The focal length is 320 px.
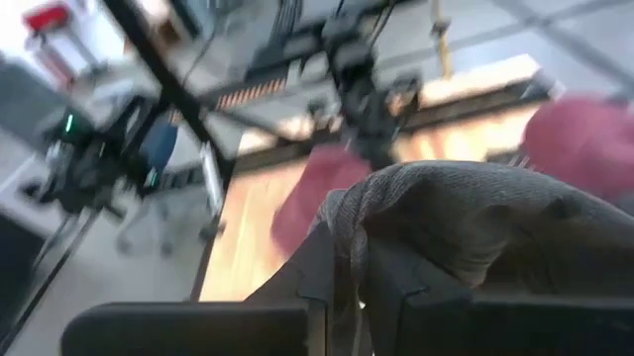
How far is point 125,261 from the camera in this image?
6.390ft

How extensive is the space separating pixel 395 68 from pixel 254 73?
183.2 cm

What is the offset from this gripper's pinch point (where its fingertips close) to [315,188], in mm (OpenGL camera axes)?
(-9, 5, -430)

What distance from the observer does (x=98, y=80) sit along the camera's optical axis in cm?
485.2

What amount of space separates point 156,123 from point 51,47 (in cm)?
520.7

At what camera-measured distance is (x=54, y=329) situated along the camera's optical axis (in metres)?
1.74

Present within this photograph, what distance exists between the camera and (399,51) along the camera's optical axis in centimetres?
281.3

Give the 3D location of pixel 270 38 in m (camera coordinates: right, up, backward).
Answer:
(-0.161, 0.529, -1.188)

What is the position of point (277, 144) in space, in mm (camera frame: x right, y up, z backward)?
(-93, 90, -820)

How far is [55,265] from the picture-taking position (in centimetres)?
212.9

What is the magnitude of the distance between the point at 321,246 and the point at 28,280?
2.75 metres

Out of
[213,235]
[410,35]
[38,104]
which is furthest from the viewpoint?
[410,35]

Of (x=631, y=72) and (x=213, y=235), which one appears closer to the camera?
(x=213, y=235)

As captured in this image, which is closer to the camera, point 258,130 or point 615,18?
point 258,130

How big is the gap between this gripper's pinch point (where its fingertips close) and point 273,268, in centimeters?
49.6

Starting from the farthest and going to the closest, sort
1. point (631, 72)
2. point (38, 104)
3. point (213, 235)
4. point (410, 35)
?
point (410, 35) > point (631, 72) > point (38, 104) > point (213, 235)

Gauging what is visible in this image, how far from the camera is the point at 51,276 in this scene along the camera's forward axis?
2059 mm

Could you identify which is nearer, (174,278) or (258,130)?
(258,130)

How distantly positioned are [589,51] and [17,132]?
3.24m

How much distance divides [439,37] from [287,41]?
56.7 centimetres

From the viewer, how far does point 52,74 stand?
15.049 ft

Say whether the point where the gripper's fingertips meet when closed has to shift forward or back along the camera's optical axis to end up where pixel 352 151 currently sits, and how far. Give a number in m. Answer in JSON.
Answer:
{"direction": "forward", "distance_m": 0.411}

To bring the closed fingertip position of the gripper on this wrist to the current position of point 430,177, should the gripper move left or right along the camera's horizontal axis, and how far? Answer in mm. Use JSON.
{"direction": "right", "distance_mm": 26}

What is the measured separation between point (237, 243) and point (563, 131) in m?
0.56

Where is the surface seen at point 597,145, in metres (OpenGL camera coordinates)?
(0.293, 0.036, -0.328)

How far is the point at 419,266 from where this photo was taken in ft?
0.24

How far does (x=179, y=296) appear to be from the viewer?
64.74 inches
